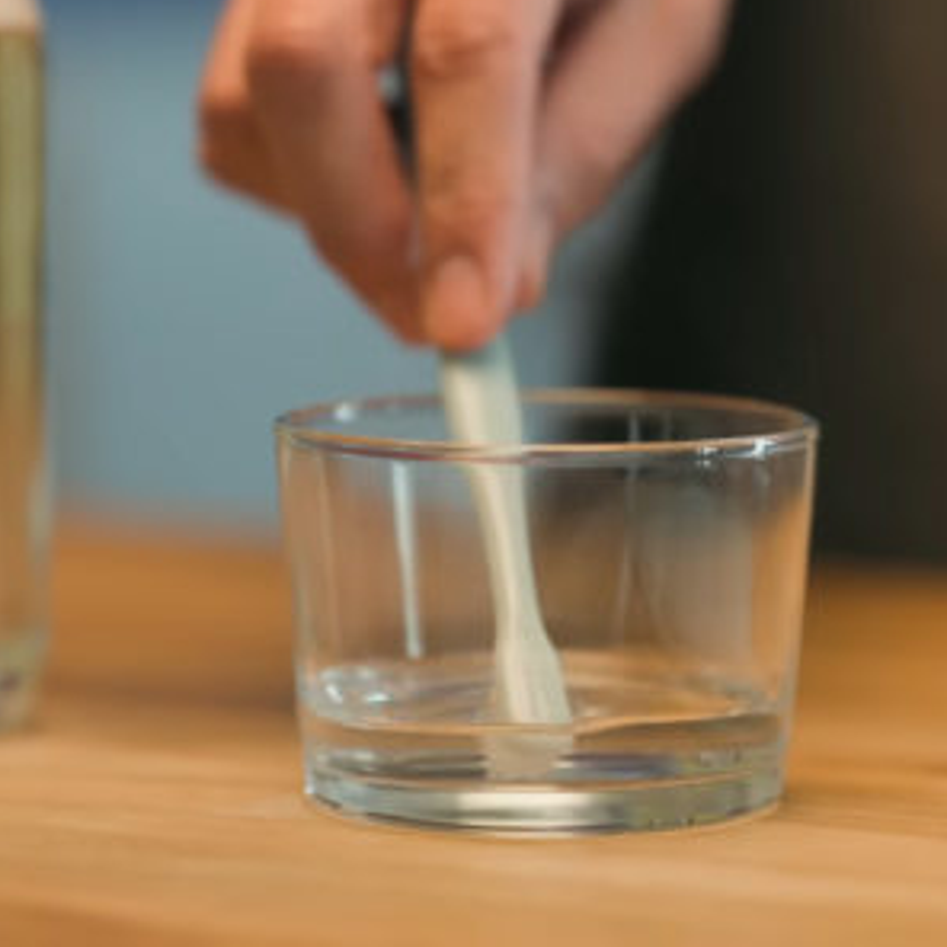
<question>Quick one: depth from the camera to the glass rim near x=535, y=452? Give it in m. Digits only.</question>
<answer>0.617</answer>
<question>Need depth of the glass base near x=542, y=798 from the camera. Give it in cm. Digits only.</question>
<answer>62.8</answer>
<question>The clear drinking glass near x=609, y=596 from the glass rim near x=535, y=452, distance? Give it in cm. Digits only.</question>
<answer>2.6</answer>
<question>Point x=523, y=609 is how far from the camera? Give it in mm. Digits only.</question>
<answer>628</answer>
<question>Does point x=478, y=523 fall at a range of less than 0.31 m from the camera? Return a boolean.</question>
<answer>False</answer>
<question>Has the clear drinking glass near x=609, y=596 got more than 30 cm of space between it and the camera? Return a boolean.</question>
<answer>True</answer>
